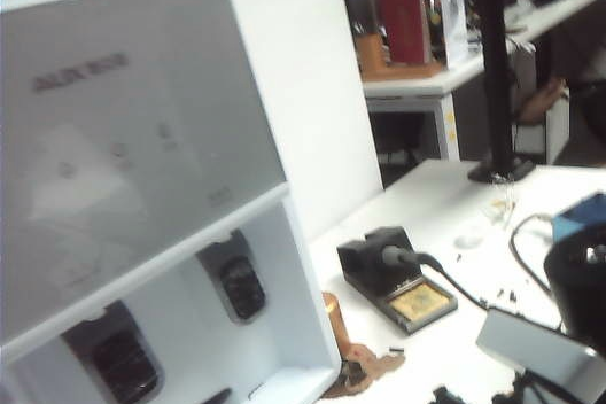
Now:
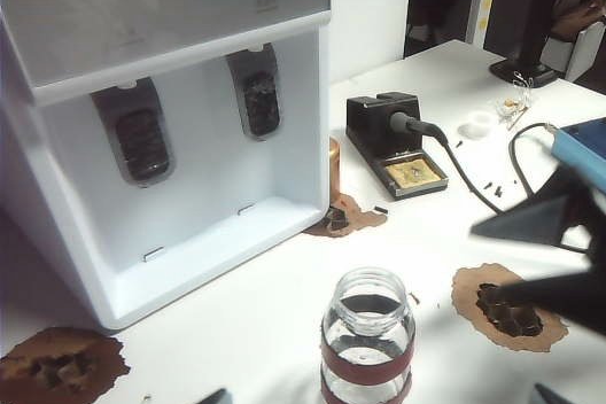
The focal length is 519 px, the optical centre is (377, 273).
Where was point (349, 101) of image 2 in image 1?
[339, 249]
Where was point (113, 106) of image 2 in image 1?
[85, 340]
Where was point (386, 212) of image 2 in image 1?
[402, 351]
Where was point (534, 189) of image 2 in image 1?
[548, 285]
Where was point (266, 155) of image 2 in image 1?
[262, 331]
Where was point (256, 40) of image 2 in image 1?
[222, 231]
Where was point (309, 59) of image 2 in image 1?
[281, 229]
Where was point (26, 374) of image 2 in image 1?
out of view
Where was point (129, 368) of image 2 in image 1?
out of view
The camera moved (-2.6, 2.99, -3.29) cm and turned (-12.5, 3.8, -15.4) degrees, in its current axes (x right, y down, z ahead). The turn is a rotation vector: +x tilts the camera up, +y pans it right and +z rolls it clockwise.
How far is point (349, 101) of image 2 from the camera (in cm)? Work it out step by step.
Same point in image 1: (339, 249)
Lens distortion: small
Corrected for the turn = (339, 249) rotated by (12.5, -3.8, 15.4) degrees = (326, 119)
Disparity in x = 326 − 349 = -23 px
Pixels from centre = 326 − 377 = -51 px
Depth = (focal length × move right − pixels from centre × move ahead) / disparity = (519 × (-2.6) − (-51) × (-3.29)) / (-23) = (-1349.4 − 167.79) / (-23) = -1517.19 / (-23) = 66.0 cm
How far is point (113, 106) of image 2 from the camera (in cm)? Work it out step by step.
Same point in image 1: (85, 340)
Lens distortion: small
Corrected for the turn = (85, 340) rotated by (12.5, -3.8, 15.4) degrees = (42, 139)
Disparity in x = 42 − 113 = -71 px
Pixels from centre = 42 − 377 = -335 px
Depth = (focal length × move right − pixels from centre × move ahead) / disparity = (519 × (-2.6) − (-335) × (-3.29)) / (-71) = (-1349.4 − 1102.15) / (-71) = -2451.55 / (-71) = 34.5 cm
